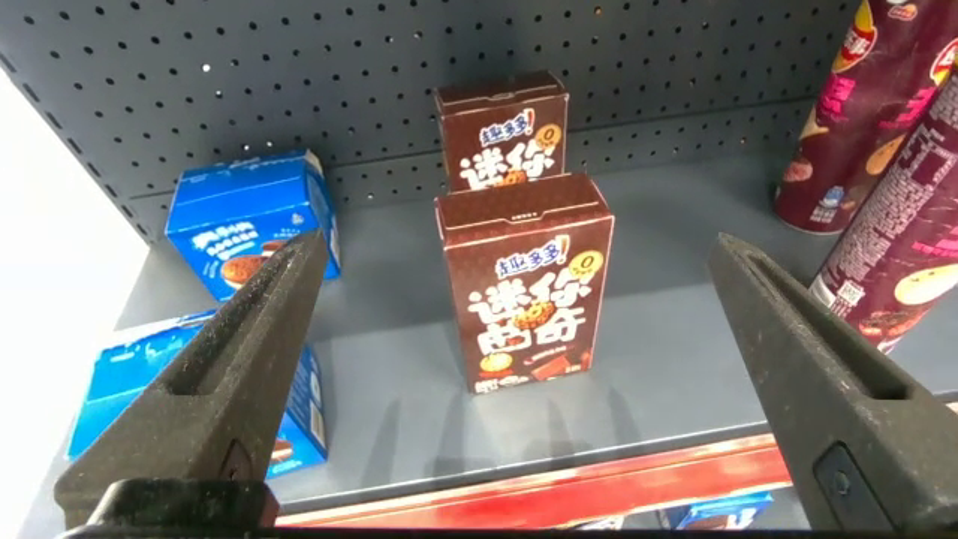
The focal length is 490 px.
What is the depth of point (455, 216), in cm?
28.3
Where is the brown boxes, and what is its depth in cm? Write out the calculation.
Location: (524, 277)
Endpoints: (452, 296), (607, 268)
Span in the image = sqrt((607 - 452)^2 + (296 - 268)^2) = 158 px
True span ≈ 9.6 cm
Distance = focal length * true span / span in the image = 490 * 9.6 / 158 = 29.8 cm
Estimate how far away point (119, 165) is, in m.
0.458
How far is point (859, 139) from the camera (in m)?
0.378
